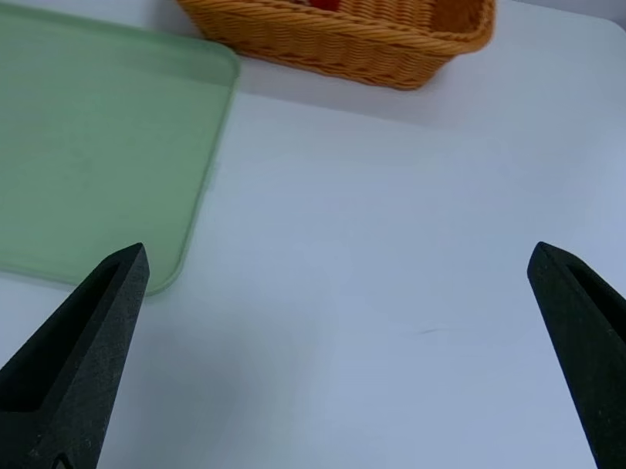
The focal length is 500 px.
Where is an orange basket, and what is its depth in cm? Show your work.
Location: (336, 38)
Endpoints: (225, 45), (485, 45)
Size in the image = 485 - 225 = 260 px
True size ≈ 23.6 cm
Depth = focal length · true size / size in the image = 500 · 23.6 / 260 = 45.4 cm
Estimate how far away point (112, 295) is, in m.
0.098
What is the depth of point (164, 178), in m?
0.428
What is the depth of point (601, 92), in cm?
51.1
